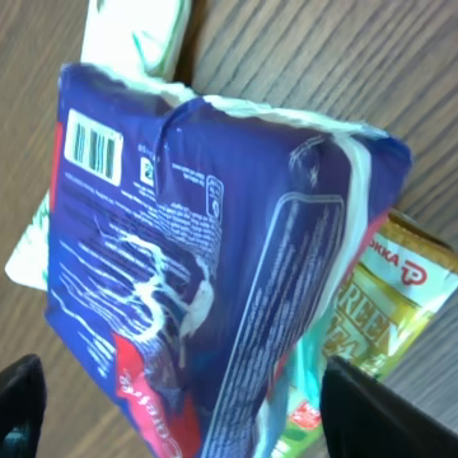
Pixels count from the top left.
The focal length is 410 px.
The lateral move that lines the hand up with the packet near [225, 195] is 1 centimeter to the right.
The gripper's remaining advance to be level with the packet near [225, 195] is 3 centimeters.
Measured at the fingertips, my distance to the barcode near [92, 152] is 9 centimeters.
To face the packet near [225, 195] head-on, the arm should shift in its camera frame up.
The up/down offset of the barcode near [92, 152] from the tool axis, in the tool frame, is 3 centimeters up.
